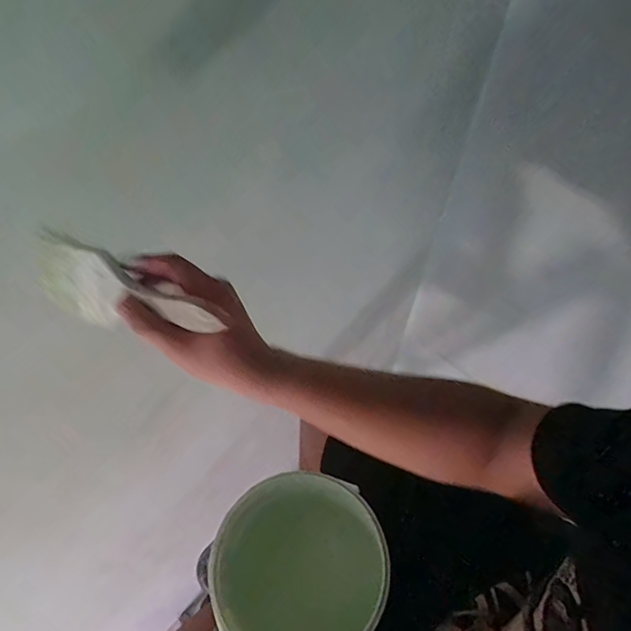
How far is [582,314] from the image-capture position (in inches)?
54.94

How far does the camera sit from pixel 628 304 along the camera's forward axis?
1.263 m

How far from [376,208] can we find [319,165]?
0.249 meters

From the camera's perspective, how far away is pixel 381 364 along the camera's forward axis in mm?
2036

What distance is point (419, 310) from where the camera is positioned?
70.89 inches

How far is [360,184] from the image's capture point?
155.1 cm

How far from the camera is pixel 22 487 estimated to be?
0.788 metres

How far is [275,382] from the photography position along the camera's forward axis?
39.1cm

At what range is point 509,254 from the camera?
4.551ft

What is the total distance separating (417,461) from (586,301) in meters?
1.177

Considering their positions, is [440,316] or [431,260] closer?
[431,260]

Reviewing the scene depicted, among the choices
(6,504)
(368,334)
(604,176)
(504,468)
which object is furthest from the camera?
(368,334)

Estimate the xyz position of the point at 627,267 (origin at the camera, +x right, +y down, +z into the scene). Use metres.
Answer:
(0.783, -0.121, 1.151)

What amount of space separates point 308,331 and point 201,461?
113.3 cm

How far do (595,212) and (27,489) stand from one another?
1.290 meters

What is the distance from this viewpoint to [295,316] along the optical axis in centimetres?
214.5

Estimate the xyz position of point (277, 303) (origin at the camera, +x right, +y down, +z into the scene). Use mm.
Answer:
(-178, -55, 2132)

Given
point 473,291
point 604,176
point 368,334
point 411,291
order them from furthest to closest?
point 368,334
point 411,291
point 473,291
point 604,176

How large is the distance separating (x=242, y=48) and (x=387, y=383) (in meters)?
1.482

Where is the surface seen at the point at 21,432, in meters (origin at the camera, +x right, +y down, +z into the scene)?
(-0.508, 0.203, 0.794)

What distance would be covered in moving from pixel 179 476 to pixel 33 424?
0.371 m

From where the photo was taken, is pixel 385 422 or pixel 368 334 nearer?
pixel 385 422

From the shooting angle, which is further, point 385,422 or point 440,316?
point 440,316
